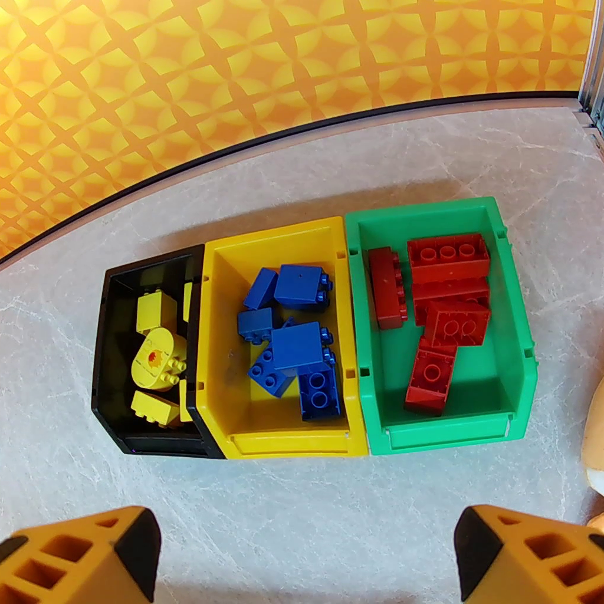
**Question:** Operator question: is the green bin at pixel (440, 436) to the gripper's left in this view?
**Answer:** no

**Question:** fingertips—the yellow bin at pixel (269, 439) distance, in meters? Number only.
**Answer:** 0.215

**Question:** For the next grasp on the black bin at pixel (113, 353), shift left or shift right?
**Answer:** left

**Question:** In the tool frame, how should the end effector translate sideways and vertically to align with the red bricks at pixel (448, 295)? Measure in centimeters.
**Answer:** right: 11.6, down: 3.1

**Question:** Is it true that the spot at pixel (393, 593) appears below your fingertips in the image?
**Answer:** yes

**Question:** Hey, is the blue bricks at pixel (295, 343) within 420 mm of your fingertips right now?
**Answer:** yes

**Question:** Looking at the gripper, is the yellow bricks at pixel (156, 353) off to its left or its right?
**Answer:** left

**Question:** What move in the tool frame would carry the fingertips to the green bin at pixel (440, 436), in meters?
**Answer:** right: 0.102, down: 0.110, forward: 0.143

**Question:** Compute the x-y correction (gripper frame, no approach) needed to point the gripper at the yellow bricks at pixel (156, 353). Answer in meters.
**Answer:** left: 0.138, down: 0.108

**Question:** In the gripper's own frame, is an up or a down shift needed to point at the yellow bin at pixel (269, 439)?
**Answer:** down

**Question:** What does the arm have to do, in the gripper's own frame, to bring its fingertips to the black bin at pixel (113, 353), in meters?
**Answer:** left: 0.179, down: 0.101, forward: 0.243

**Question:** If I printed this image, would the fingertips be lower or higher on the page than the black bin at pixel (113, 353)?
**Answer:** lower

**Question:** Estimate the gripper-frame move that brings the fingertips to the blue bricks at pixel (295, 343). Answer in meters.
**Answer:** left: 0.004, down: 0.066, forward: 0.204

